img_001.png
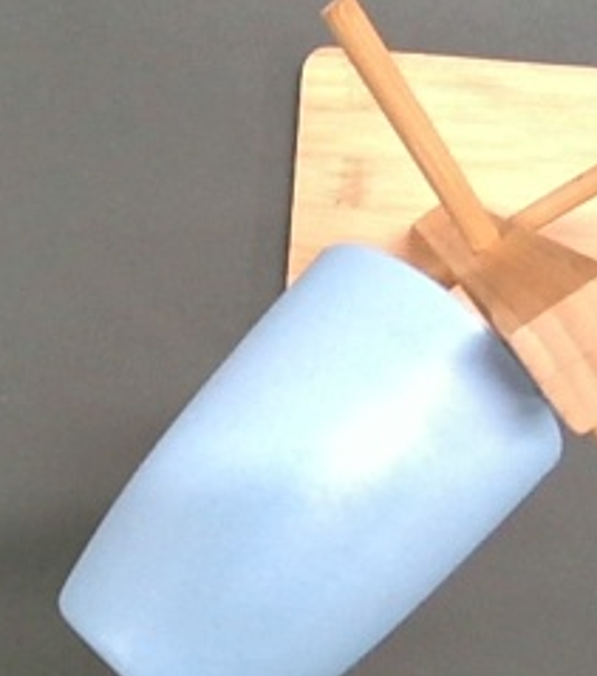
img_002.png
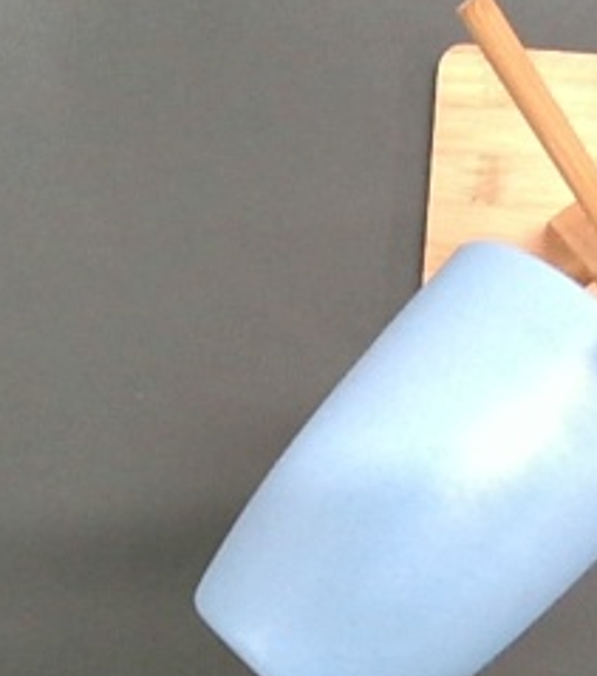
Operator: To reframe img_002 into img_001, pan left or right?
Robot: right
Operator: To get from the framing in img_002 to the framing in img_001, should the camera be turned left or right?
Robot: right
